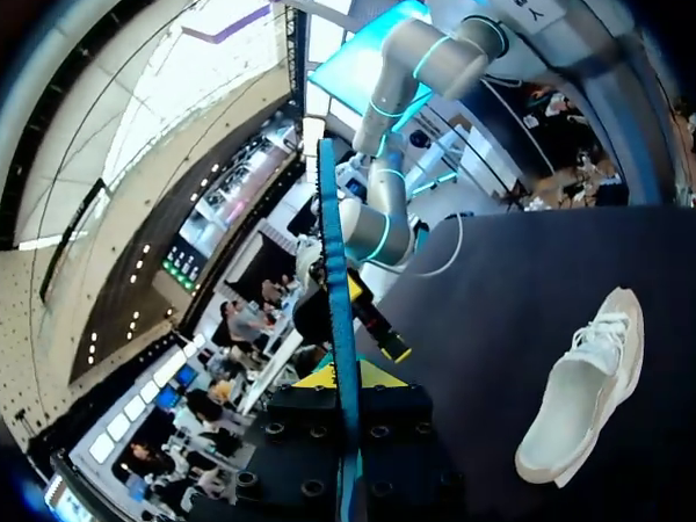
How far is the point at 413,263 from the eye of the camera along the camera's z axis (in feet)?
3.355

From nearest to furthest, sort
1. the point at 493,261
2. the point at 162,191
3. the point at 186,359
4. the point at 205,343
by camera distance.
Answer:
the point at 493,261 < the point at 162,191 < the point at 186,359 < the point at 205,343

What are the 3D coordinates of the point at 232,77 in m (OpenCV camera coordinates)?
(-2.450, -3.887, 3.659)

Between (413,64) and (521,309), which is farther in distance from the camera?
(521,309)

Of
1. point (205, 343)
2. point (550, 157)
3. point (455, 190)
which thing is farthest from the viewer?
point (205, 343)

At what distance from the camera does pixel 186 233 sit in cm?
602.2

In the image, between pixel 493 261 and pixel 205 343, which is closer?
pixel 493 261

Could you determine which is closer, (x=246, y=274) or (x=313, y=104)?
(x=313, y=104)

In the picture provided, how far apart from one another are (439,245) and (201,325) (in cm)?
784.7

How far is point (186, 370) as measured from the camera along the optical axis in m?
5.489

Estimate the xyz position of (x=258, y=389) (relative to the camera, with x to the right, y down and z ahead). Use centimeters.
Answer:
(-94.6, 132.9, 218.9)

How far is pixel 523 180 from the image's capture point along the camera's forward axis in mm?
1638

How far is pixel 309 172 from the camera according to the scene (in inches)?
263.41

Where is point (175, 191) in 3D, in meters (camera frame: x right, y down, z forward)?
(-4.202, -1.704, 4.741)

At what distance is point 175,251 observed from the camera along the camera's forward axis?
602.7cm

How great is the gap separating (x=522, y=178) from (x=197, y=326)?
846.9 cm

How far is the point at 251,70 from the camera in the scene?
3.822 meters

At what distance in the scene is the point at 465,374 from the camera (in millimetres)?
422

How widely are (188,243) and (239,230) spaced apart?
1.646 metres

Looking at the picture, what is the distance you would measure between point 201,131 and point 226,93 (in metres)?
1.018

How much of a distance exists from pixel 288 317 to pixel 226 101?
4.774 m

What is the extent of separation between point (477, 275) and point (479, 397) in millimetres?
345

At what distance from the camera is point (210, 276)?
6.646 meters
